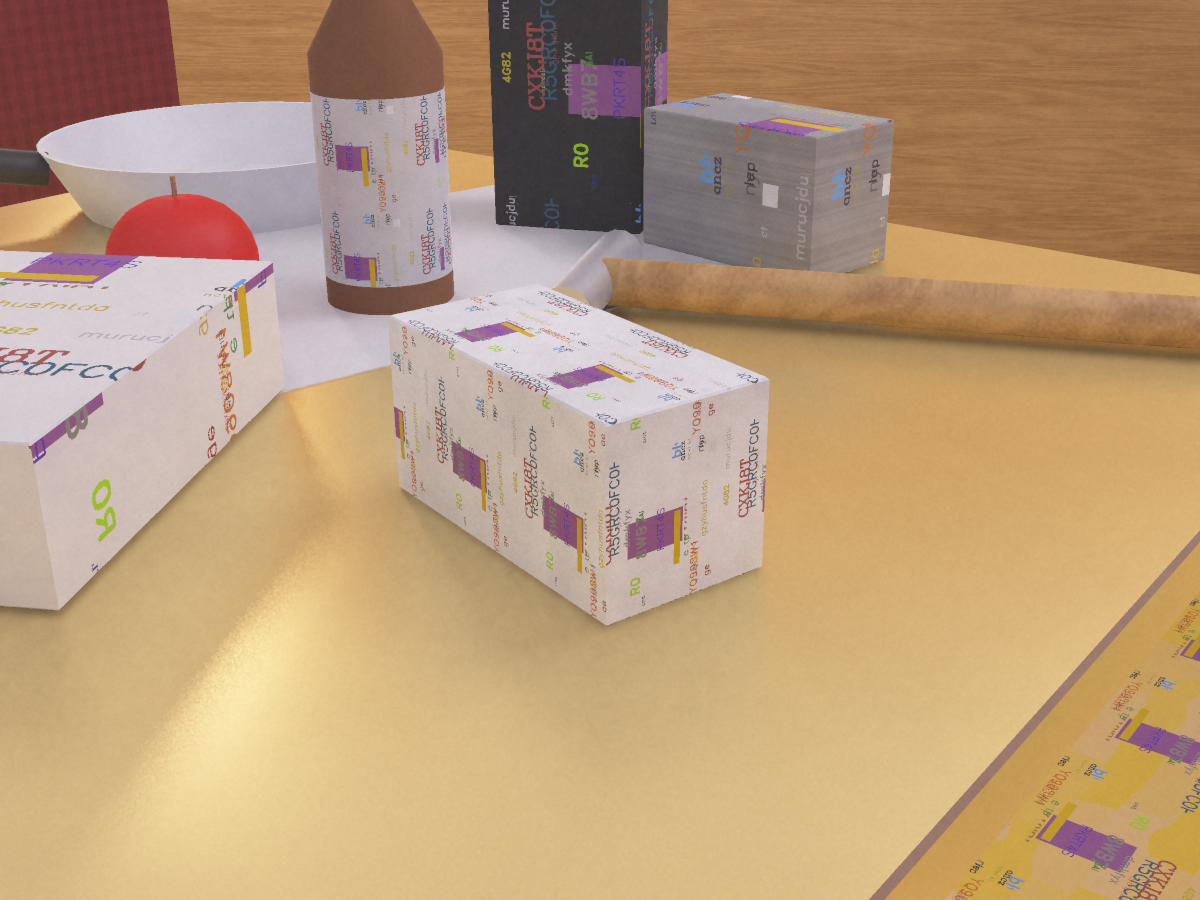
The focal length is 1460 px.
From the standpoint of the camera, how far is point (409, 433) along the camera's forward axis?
0.544 metres

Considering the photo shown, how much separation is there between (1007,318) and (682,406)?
30.9cm

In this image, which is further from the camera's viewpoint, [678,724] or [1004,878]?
[1004,878]

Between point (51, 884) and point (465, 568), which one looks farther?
point (465, 568)

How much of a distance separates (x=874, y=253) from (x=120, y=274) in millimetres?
422

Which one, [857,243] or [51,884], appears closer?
[51,884]

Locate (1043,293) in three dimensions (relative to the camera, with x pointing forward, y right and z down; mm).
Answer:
(703, 214, -75)

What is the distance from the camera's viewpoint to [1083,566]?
0.499 metres

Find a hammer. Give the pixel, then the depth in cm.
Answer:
(878, 299), 71.8 cm

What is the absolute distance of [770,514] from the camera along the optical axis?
0.538 metres

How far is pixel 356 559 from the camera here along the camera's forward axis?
0.508 metres

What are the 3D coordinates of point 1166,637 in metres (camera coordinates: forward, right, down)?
(2.081, 0.808, 0.267)

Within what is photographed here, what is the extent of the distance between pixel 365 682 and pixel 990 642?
19.3 cm

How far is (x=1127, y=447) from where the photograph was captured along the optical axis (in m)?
0.593

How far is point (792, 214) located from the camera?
794mm

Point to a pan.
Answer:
(184, 151)

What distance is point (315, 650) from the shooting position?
45.2 cm

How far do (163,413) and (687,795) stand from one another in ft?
0.865

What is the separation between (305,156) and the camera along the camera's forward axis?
1.071 m
